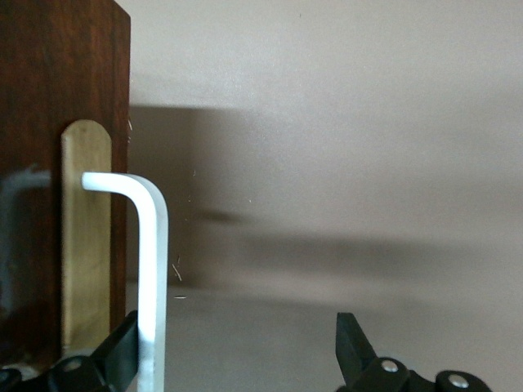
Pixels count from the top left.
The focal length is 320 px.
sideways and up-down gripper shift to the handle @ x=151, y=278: 1.4 inches left, 1.3 inches up.
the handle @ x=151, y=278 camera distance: 5.1 inches.
